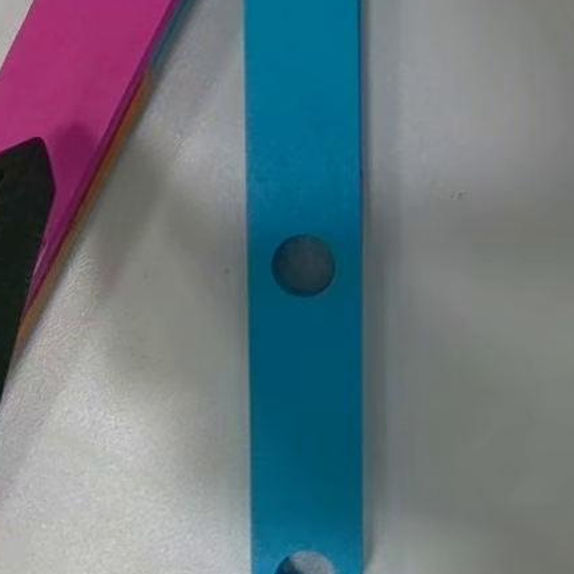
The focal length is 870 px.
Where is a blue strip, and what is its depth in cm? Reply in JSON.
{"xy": [298, 5], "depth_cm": 13.5}
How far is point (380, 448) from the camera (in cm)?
14.3
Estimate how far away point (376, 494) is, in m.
0.14
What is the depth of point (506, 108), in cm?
14.0
